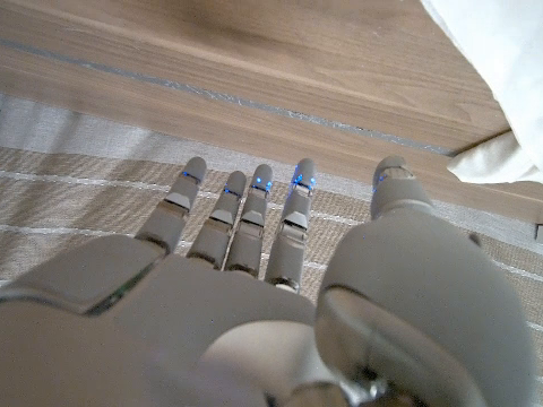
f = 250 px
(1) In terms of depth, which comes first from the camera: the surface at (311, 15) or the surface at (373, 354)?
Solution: the surface at (373, 354)
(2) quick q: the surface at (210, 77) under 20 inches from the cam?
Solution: yes
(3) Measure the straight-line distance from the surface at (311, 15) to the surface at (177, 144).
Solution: around 18.7 inches
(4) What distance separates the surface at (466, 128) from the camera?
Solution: around 10.3 inches
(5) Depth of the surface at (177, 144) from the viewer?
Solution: around 22.8 inches
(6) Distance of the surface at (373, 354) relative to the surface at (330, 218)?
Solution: around 21.7 inches
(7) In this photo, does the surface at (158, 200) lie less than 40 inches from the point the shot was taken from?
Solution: yes
